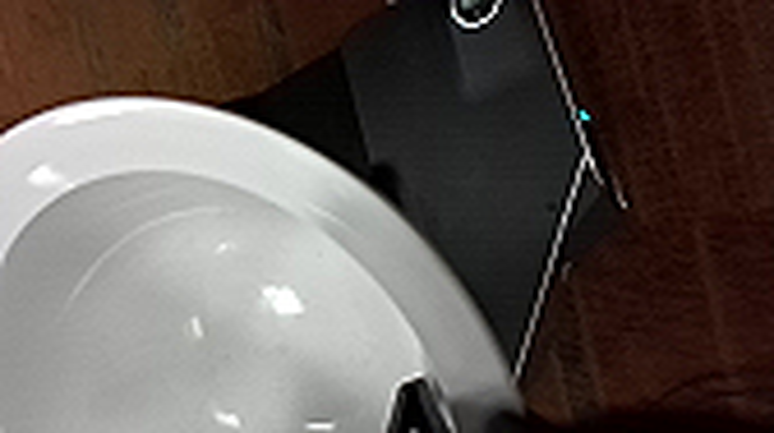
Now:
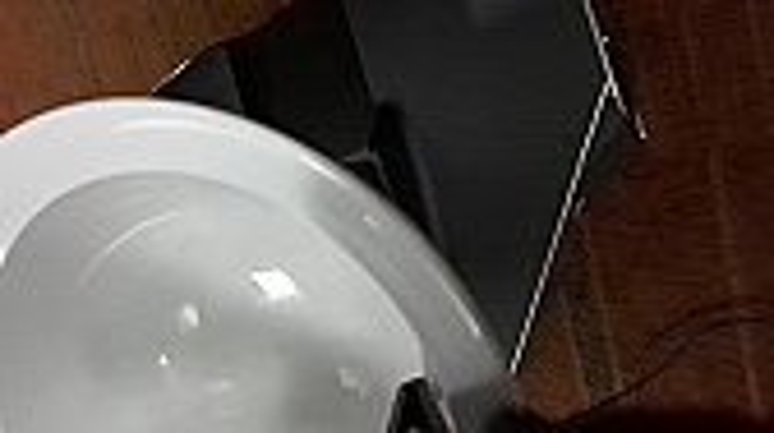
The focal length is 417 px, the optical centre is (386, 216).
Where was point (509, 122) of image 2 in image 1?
[495, 186]
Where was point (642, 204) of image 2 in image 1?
[631, 269]
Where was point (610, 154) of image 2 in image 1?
[591, 221]
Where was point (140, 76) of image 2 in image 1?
hidden
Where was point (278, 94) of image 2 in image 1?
hidden
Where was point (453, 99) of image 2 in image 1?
[444, 163]
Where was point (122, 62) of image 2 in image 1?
hidden
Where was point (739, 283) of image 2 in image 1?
[729, 352]
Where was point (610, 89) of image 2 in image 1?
[587, 164]
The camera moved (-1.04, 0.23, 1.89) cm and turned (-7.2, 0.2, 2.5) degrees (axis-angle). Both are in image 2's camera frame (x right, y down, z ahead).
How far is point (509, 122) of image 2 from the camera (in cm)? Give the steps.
In image 1: (495, 186)
Lens distortion: small
Without the rotation = (495, 186) rotated by (7.2, -0.2, -2.5) degrees = (493, 128)
Disparity in x = 493 − 509 = -16 px
Pixels from centre = 493 − 386 = 107 px
Depth = (focal length × move right − pixels from centre × move ahead) / disparity = (417 × (-1.04) − 107 × 1.89) / (-16) = (-433.68 − 202.23) / (-16) = -635.91 / (-16) = 39.7 cm
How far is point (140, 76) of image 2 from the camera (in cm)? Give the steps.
In image 1: hidden, so can't triangulate
Estimated depth ≈ 103.2 cm
